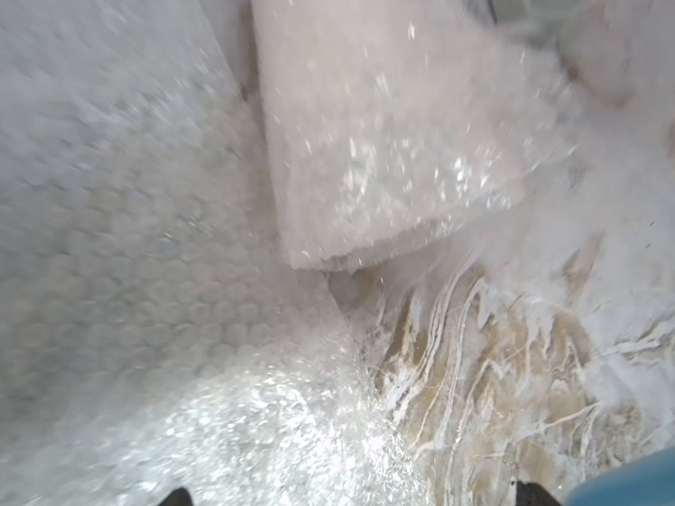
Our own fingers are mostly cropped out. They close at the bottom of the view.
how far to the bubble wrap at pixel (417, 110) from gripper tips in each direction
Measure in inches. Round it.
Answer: right by 1, then up by 3, then forward by 4
